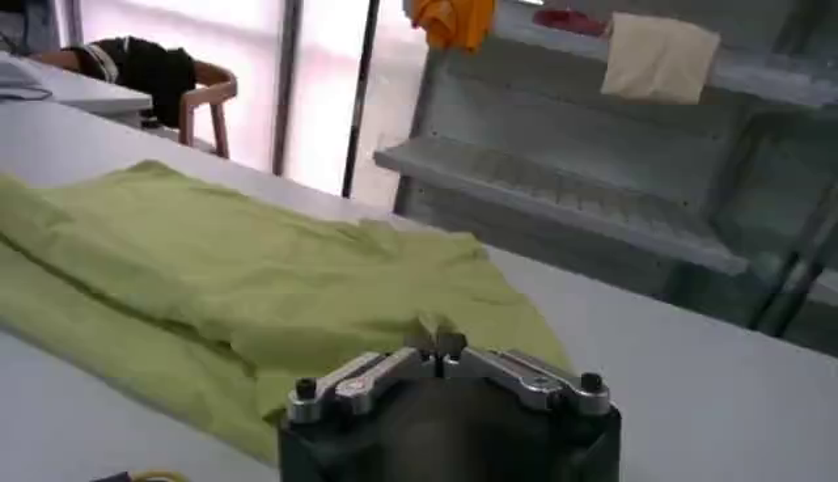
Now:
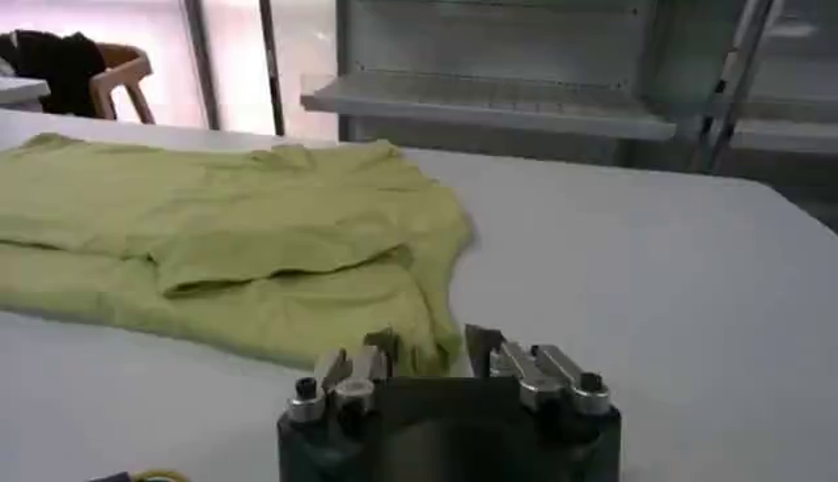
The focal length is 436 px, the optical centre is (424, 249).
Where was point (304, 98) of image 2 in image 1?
[376, 155]
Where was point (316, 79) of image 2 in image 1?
[392, 138]
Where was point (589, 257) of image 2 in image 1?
[697, 440]
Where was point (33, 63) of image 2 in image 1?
[134, 68]
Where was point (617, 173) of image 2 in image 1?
[707, 325]
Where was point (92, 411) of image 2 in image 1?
out of view
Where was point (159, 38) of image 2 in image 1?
[250, 66]
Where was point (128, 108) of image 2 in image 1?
[207, 125]
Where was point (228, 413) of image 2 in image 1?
out of view
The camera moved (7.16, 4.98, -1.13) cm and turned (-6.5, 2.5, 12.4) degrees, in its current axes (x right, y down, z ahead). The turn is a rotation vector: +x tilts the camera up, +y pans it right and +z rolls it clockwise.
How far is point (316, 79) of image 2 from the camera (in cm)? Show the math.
Same point in image 1: (392, 138)
Lens distortion: small
Without the rotation = (392, 138) rotated by (6.5, -2.5, -12.4) degrees = (342, 95)
Parallax in x = 342 - 316 = 26 px
Pixels from centre = 342 - 424 = -82 px
Depth = (focal length * move right - pixels from centre * move ahead) / parallax = (436 * 7.16 - (-82) * (-1.13)) / 26 = (3121.76 - 92.66) / 26 = 3029.1 / 26 = 116.5 cm
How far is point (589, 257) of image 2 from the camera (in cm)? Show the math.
Same point in image 1: (697, 440)
Lens distortion: small
Without the rotation = (697, 440) rotated by (6.5, -2.5, -12.4) degrees = (690, 324)
Parallax in x = 690 - 589 = 101 px
Pixels from centre = 690 - 424 = 266 px
Depth = (focal length * move right - pixels from centre * move ahead) / parallax = (436 * 7.16 - 266 * (-1.13)) / 101 = (3121.76 - (-300.58)) / 101 = 3422.34 / 101 = 33.9 cm
